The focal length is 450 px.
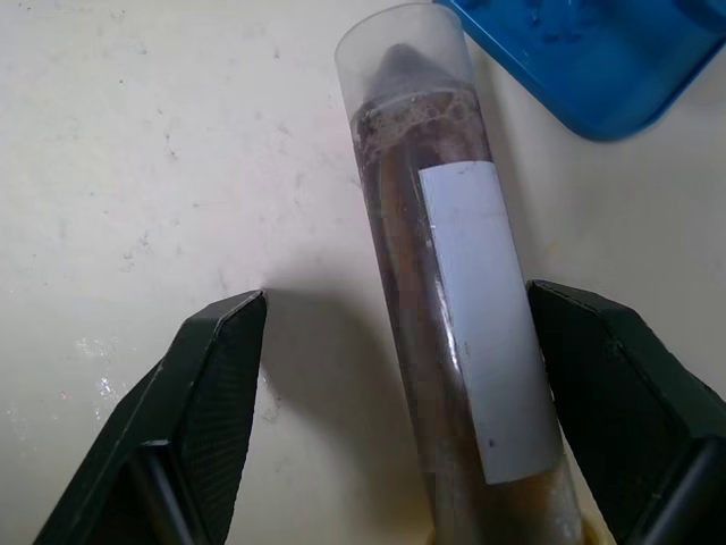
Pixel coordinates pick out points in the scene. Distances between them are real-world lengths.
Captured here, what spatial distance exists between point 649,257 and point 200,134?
0.113 metres

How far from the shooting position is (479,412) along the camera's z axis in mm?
76

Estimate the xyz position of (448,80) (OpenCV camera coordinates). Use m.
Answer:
(0.018, -0.039, 0.091)

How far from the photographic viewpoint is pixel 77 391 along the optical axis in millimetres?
101

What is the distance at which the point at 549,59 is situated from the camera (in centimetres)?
10.6

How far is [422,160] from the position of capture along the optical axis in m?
0.084

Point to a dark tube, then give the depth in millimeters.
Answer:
(449,295), 79 millimeters

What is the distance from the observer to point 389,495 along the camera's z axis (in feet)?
0.328

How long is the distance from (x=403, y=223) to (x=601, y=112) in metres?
0.061

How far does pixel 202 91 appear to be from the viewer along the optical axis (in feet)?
0.359

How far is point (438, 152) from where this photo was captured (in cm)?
8.4

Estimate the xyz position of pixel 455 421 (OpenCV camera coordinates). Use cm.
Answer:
(1.7, 2.6, 7.8)

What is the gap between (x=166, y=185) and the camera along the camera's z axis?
107 millimetres

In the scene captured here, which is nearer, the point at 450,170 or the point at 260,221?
the point at 450,170

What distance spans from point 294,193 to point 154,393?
0.190ft

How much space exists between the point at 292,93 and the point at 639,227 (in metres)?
0.091

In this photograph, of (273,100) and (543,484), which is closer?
(543,484)
